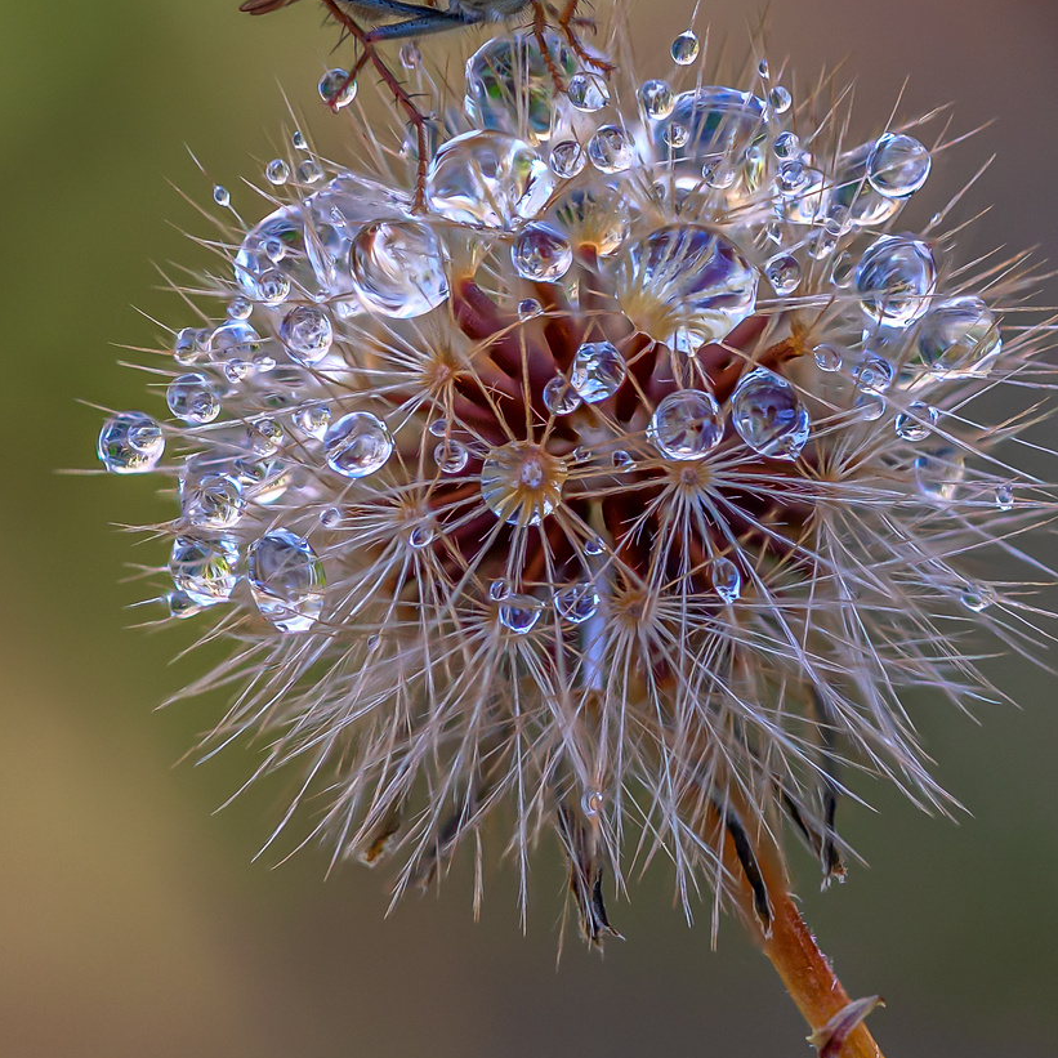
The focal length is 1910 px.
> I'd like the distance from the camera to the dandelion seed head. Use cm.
around 5.1 centimetres
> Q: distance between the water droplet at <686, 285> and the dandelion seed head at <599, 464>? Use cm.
around 0.6 centimetres
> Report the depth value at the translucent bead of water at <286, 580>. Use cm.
around 4.9 centimetres
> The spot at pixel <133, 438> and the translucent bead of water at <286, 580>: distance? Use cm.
around 0.6 centimetres
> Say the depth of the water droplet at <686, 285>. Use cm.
around 4.8 centimetres
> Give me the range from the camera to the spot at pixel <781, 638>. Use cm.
around 5.2 centimetres
